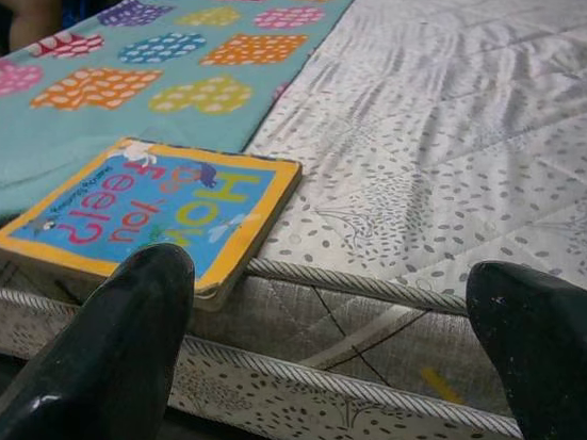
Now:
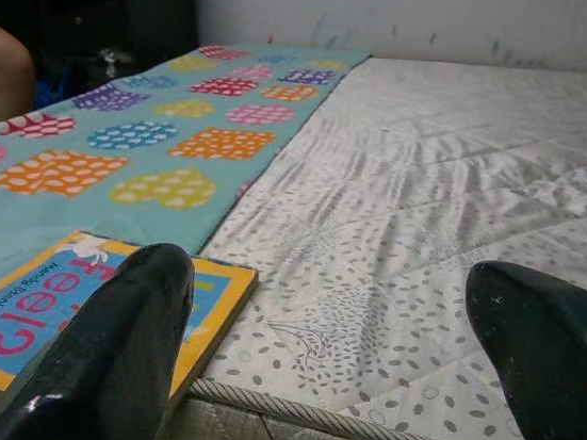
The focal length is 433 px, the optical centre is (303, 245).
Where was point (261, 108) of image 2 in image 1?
[290, 10]
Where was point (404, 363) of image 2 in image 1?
[449, 239]
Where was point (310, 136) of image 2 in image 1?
[344, 36]
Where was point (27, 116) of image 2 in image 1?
[56, 37]
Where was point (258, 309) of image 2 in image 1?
[304, 199]
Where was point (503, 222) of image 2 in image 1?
[553, 106]
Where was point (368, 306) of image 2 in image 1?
[411, 191]
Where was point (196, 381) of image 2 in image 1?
[252, 260]
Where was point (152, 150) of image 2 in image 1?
[184, 61]
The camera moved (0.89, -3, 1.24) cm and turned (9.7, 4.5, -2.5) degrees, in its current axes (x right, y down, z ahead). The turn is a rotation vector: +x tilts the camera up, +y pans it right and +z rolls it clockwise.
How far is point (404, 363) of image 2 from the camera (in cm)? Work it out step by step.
Same point in image 1: (449, 239)
Lens distortion: small
With the camera's turn undone = (449, 239) rotated by (-9.7, -4.5, 2.5) degrees = (412, 318)
Parallax in y = 318 - 363 = -45 px
Pixels from centre = 318 - 245 = 73 px
Depth = (focal length * move down - pixels from centre * move ahead) / parallax = (433 * (-3) - 73 * 1.24) / (-45) = (-1299 - 90.52) / (-45) = -1389.52 / (-45) = 30.9 cm
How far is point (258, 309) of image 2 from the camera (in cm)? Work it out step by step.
Same point in image 1: (304, 199)
Lens distortion: small
With the camera's turn undone = (304, 199) rotated by (-9.7, -4.5, 2.5) degrees = (270, 272)
Parallax in y = 272 - 309 = -37 px
Pixels from centre = 272 - 245 = 27 px
Depth = (focal length * move down - pixels from centre * move ahead) / parallax = (433 * (-3) - 27 * 1.24) / (-37) = (-1299 - 33.48) / (-37) = -1332.48 / (-37) = 36.0 cm
